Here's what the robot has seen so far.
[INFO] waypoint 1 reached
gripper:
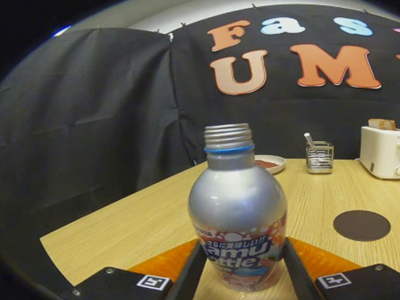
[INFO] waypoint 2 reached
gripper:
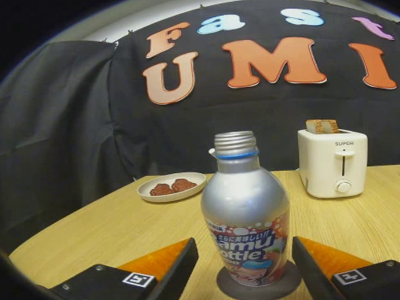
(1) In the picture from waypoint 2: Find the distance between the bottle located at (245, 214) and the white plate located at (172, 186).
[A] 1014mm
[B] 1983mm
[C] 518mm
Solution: [C]
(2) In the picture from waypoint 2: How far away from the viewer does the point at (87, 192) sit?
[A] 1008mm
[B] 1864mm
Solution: [A]
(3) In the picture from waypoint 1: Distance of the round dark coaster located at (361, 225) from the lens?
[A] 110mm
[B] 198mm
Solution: [B]
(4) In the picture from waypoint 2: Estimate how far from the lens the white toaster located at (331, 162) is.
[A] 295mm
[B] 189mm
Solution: [A]
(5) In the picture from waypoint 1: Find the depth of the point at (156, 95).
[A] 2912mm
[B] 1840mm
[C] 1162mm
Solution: [C]
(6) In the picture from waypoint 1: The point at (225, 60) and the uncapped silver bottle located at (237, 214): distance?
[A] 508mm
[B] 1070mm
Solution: [B]
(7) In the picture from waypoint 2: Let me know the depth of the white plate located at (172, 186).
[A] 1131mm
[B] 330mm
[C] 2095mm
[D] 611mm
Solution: [D]
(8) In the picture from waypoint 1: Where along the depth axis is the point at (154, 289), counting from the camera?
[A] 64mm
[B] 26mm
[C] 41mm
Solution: [A]
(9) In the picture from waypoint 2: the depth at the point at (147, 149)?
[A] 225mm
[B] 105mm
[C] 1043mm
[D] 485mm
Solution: [C]
